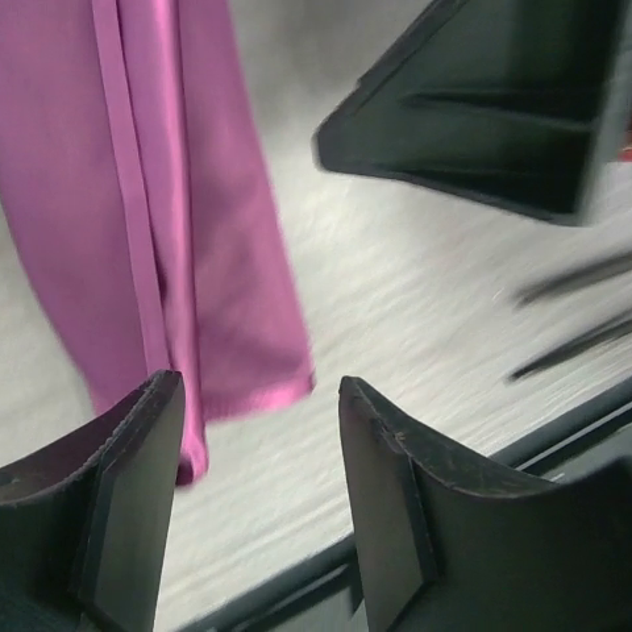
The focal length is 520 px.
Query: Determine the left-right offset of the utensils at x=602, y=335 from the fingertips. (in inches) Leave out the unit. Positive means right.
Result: 8.2
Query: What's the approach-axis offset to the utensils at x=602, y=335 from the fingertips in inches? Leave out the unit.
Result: 4.3
